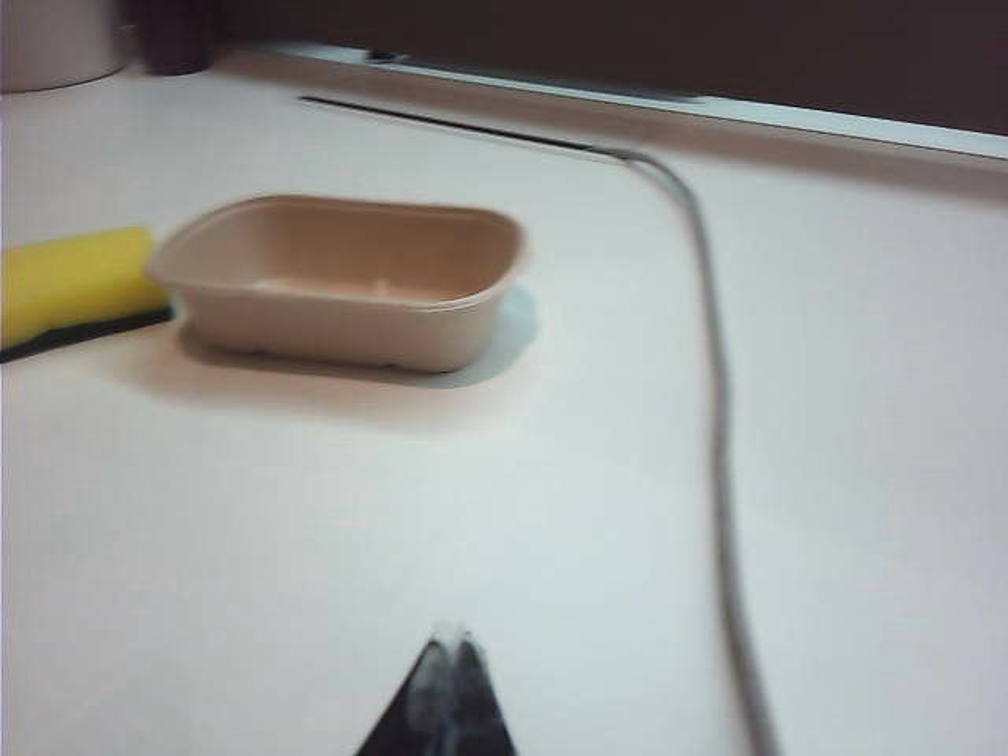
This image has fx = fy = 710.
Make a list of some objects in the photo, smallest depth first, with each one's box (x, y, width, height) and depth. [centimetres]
- gray cable: [589, 146, 191, 610], 22.1 cm
- yellow sponge: [2, 227, 165, 124], 37.8 cm
- beige rectangular bowl: [148, 195, 376, 177], 41.7 cm
- white round container: [0, 0, 124, 93], 76.8 cm
- black cup: [132, 0, 81, 76], 81.6 cm

